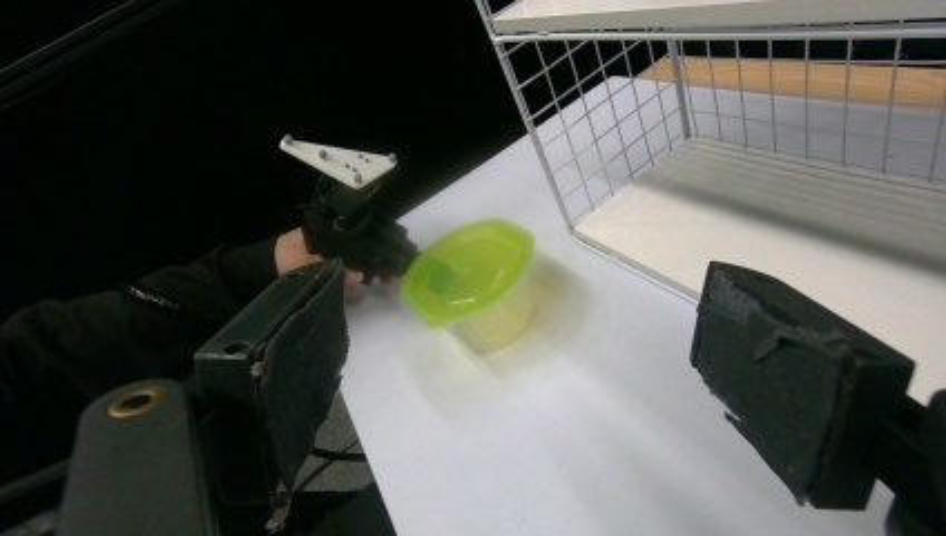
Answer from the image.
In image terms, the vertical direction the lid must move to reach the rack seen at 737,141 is up.
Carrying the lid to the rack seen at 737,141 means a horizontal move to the right in the frame.
